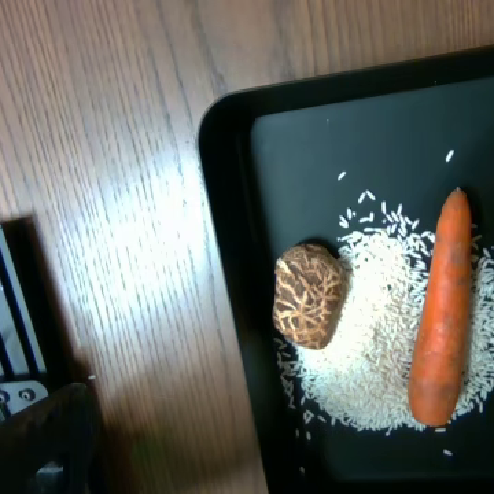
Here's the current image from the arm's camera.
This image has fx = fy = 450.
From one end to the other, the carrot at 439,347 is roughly 0.133 metres.
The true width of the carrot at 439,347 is 0.024 metres.
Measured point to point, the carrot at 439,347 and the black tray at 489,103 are 0.137 metres apart.
